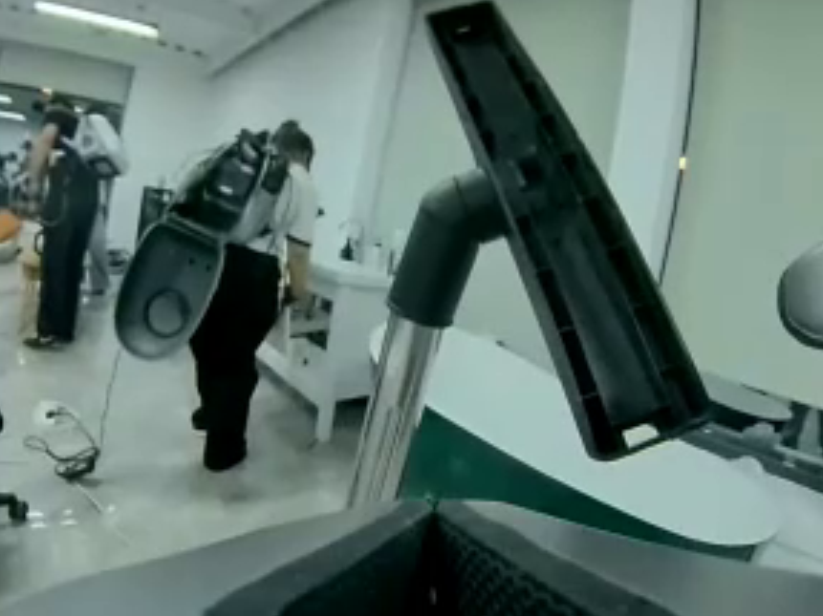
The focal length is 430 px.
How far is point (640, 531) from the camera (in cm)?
80.3
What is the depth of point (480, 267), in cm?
211.4
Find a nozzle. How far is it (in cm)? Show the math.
Location: (549, 236)
Opposite edges: (509, 242), (614, 202)
Span in the image = √((614 − 509)² + (242 − 202)²) = 112 px
Physical span ≈ 4.7 cm
Distance from the camera = focal length × physical span / span in the image = 430 × 4.7 / 112 = 18.0 cm
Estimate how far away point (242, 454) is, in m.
1.593
